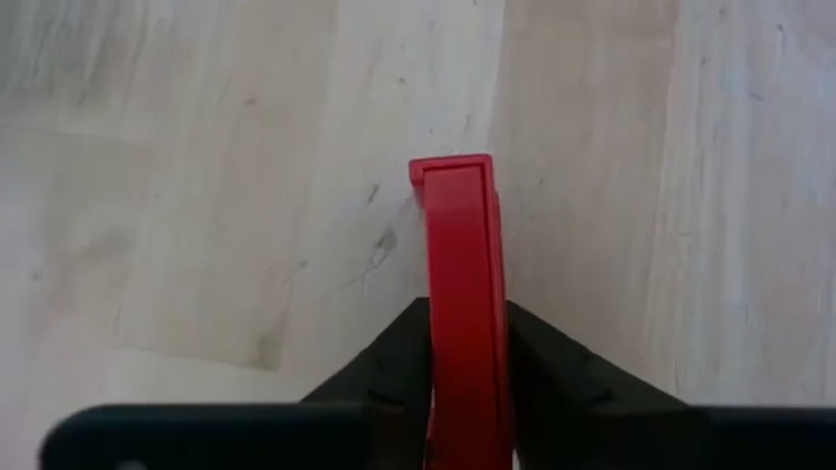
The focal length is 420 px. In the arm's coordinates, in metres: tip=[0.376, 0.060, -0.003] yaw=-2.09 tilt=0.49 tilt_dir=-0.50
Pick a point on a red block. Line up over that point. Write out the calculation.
Red block: pixel (464, 294)
Where the gripper would land: (460, 313)
Error right in the image ≈ -0.001 m
Error up in the image ≈ 0.005 m
Image right, in the arm's axes = (cos(yaw), sin(yaw)) = (cos(-2.09), sin(-2.09)) = (-0.496, -0.868)
Image up, in the arm's axes = (-sin(yaw), cos(yaw)) = (0.868, -0.496)
Move = error right × image right + error up × image up = -0.001 × (-0.496, -0.868) + 0.005 × (0.868, -0.496) = (0.005, -0.002) m
Goal = tip + move = (0.376, 0.060) + (0.005, -0.002) = (0.381, 0.058) m
Distance to move = √(0.005² + (-0.002)²) = 0.005 m
Lined up to begin with (within 0.02 m)? 0.005 < 0.02, so yes
